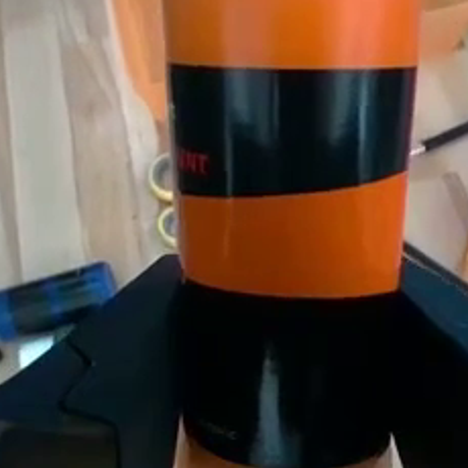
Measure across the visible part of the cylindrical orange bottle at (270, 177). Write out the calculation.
Physical size: about 2.9 cm
Edges: (178, 177), (405, 177)
Apparent size = 405 - 178 = 227 px
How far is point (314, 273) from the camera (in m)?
0.082
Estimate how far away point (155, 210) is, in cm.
46.4
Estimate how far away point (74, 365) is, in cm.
6.8
